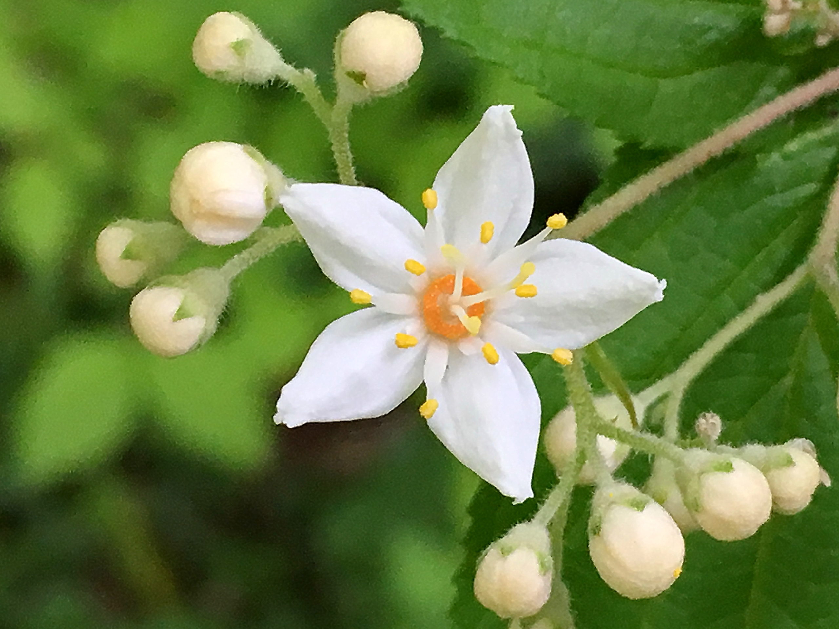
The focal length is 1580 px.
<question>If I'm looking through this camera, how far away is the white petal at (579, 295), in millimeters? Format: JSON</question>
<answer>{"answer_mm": 83}</answer>
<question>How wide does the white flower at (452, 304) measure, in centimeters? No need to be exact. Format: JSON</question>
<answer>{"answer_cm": 2}</answer>
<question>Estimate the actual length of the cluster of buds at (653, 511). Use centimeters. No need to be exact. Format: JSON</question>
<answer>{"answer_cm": 2}</answer>
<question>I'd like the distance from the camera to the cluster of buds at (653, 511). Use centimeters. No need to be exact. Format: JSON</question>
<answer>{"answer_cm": 8}</answer>
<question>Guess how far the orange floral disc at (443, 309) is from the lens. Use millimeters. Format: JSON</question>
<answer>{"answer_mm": 87}</answer>
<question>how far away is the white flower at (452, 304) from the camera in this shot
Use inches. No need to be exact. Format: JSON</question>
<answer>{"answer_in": 3}</answer>
